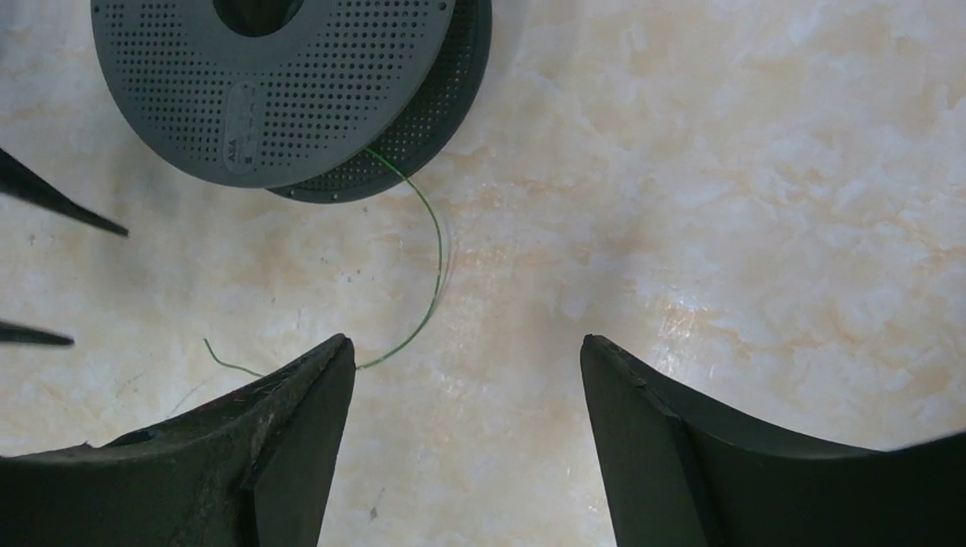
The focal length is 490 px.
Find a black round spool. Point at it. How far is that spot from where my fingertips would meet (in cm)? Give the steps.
Where the fingertips would meet: at (470, 345), depth ≈ 14.9 cm
Black round spool: at (260, 101), depth ≈ 23.0 cm
Ahead = object depth - fingertip depth = 23.0 - 14.9 = 8.1 cm
Right of the fingertips ≈ -10.1 cm
Down from the fingertips ≈ -10.3 cm
Straight-line distance = sqrt(ahead^2 + right^2 + down^2) = sqrt(8.1^2 + (-10.1)^2 + (-10.3)^2) = 16.5 cm
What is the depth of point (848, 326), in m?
0.236
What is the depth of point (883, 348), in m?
0.232
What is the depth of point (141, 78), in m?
0.246
